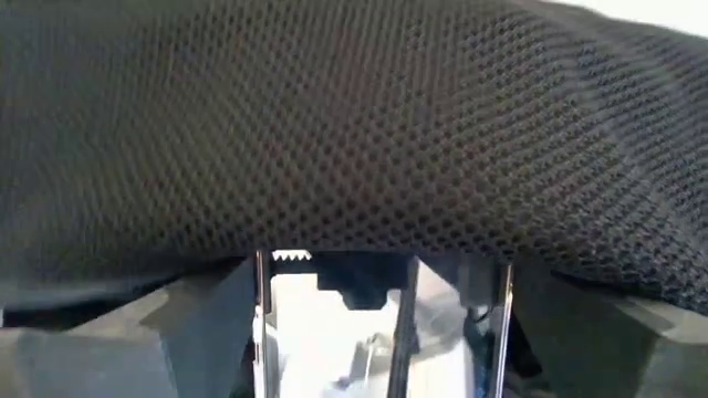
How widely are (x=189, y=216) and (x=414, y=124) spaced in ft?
0.167

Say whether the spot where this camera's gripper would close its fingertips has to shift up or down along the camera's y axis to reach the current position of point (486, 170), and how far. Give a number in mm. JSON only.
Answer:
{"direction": "up", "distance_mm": 24}

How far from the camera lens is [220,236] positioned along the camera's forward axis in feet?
0.244

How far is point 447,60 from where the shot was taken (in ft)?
0.263

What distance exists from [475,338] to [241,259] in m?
0.070

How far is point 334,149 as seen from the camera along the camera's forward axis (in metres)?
0.076

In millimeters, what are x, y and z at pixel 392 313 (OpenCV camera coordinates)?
(11, 32, 102)

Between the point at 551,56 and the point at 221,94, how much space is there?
77mm

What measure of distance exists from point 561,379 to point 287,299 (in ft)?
0.230

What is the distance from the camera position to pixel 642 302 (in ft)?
0.227

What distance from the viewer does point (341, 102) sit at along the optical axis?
0.261 feet

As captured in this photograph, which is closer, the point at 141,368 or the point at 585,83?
the point at 141,368

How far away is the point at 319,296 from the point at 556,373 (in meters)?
0.061

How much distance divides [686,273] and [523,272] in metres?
0.032

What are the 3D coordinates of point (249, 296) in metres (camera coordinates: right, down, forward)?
(-0.026, 0.025, 0.092)

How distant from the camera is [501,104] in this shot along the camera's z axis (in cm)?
7.7

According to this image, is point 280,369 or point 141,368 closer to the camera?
point 141,368

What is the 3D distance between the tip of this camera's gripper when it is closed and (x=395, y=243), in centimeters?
3.7

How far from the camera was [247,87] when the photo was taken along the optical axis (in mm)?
84

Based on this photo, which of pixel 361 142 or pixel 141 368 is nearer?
pixel 141 368

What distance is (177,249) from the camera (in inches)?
3.00

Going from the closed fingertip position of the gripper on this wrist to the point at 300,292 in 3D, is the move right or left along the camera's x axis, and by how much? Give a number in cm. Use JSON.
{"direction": "left", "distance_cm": 2.5}

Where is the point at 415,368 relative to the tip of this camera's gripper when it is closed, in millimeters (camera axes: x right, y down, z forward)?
(8, 31, -5)

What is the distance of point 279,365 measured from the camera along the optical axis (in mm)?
103

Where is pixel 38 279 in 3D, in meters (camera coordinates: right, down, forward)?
(-0.073, 0.018, 0.082)
